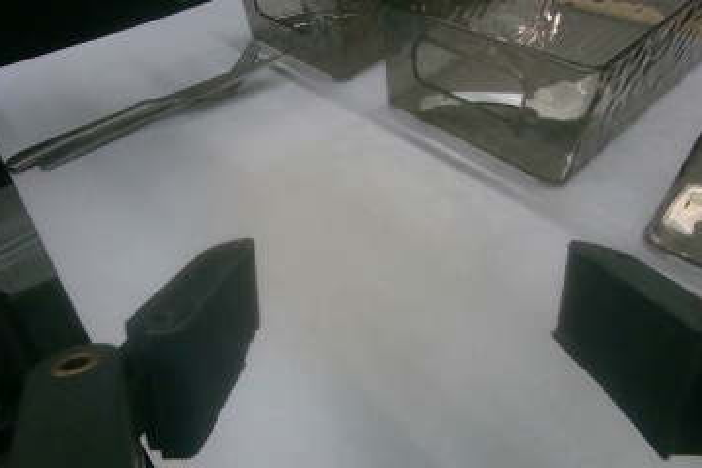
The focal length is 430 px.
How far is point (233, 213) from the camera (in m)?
0.260
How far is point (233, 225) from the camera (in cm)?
25.4
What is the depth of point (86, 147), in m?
0.316
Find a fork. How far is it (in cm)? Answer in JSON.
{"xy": [71, 145], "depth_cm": 31.6}
